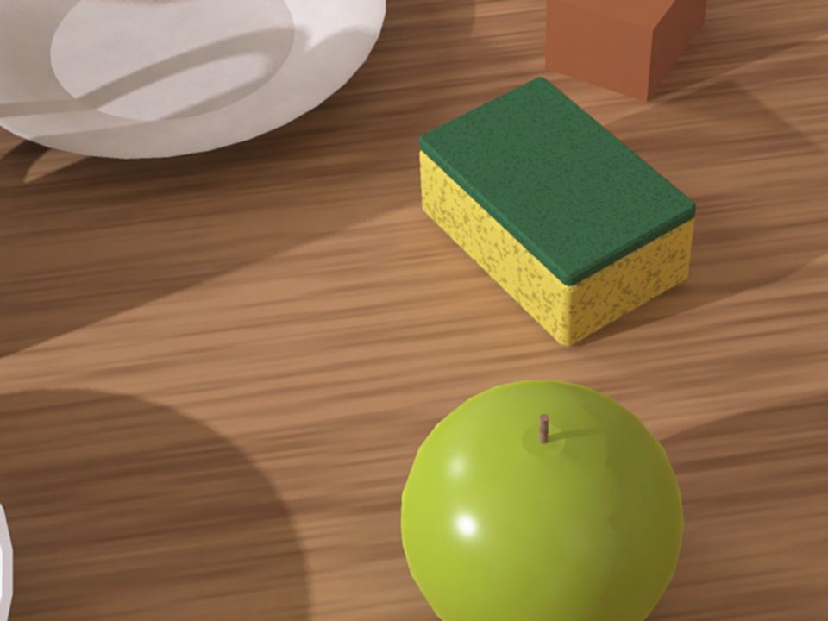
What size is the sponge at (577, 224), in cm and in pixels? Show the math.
Real size ≈ 9.6 cm
Opposite edges: (464, 114), (653, 298)
Apparent size = √((653 - 464)² + (298 - 114)²) = 264 px
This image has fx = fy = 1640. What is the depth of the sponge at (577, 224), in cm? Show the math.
Depth = focal length × real size / apparent size = 1640 × 9.6 / 264 = 59.6 cm
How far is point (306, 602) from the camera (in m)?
0.510
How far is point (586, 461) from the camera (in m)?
0.450
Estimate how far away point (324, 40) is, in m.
0.677
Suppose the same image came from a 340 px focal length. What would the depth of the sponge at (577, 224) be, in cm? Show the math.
Depth = focal length × real size / apparent size = 340 × 9.6 / 264 = 12.4 cm
